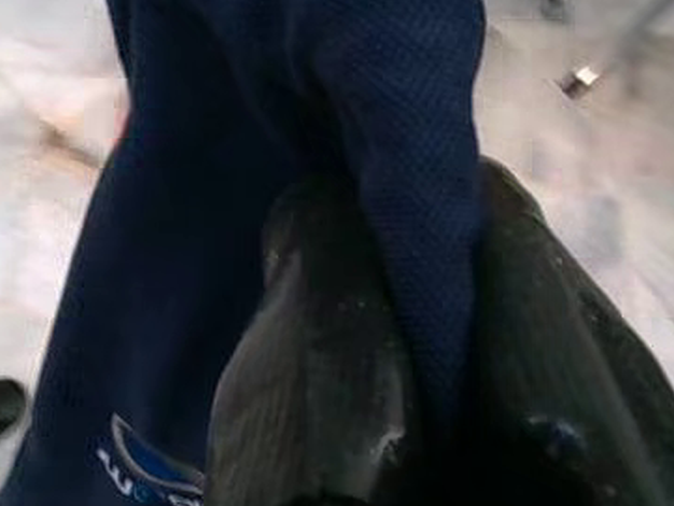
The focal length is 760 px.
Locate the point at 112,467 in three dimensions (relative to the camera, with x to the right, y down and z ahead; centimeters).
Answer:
(-5.5, 5.3, 18.2)

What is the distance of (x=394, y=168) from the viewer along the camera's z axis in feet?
0.203

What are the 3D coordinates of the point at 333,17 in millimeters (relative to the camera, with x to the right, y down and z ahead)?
(0, -20, 65)

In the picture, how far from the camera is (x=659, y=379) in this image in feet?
0.205

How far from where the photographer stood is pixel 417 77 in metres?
0.062

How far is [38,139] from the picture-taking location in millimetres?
977

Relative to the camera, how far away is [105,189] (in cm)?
11.4

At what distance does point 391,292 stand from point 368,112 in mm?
15

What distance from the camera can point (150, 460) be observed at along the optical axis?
0.169 m

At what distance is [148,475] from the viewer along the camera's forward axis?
17.4cm

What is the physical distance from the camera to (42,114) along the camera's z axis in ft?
3.257

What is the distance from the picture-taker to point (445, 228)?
61mm

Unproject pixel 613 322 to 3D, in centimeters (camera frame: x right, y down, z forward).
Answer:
(2.2, 0.6, 6.1)
